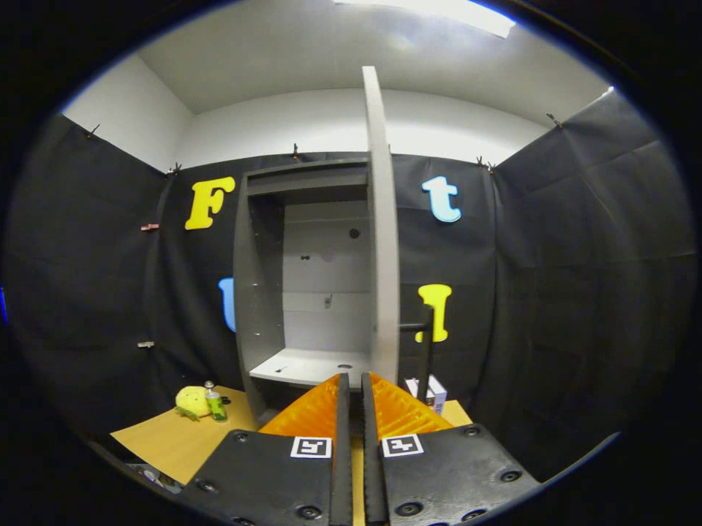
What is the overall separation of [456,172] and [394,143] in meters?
0.368

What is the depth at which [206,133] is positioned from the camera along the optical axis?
1.085 metres

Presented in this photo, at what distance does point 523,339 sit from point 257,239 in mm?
1143

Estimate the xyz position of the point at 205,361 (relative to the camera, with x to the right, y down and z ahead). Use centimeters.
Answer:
(-68.4, 51.9, 88.3)

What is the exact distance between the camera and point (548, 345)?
644 mm

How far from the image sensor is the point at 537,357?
69.1 centimetres

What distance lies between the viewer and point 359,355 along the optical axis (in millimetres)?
752

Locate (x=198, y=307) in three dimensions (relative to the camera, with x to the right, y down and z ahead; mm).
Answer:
(-691, 225, 911)

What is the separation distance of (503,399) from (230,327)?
53.19 inches

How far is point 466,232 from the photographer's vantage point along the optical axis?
3.435ft

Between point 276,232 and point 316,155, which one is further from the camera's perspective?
point 316,155

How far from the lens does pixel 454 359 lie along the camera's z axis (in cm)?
98.6

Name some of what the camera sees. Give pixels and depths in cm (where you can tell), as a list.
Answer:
- dark bar handle (428,352)
- wooden table (171,439)
- pale shelf (311,365): 63.6 cm
- small green bottle (215,403): 57.3 cm
- grey shoe cabinet (259,291): 66.8 cm
- white box (433,391): 54.6 cm

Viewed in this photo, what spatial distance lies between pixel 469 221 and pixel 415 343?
71.0 centimetres

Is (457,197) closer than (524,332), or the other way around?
(524,332)

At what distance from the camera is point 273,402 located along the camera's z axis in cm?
63.4

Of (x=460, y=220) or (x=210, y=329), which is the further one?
(x=460, y=220)

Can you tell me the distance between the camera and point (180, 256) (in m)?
0.939
